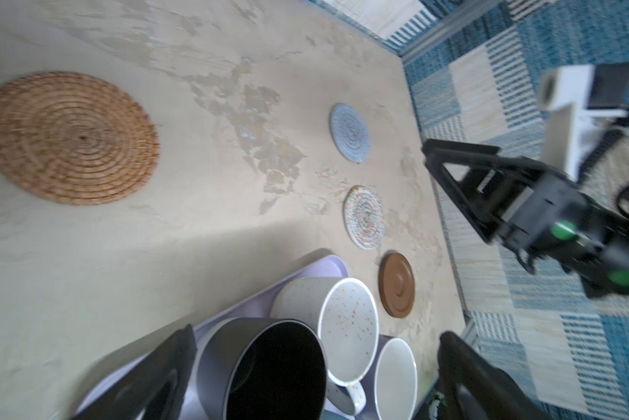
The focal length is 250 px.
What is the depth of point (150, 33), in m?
0.266
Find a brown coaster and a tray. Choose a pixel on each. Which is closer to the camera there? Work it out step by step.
Brown coaster: at (69, 135), depth ≈ 20.5 cm
Tray: at (330, 266), depth ≈ 36.9 cm
Depths: 20.5 < 36.9
Closer: brown coaster
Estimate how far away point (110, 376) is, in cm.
19.0
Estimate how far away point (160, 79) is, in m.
0.264
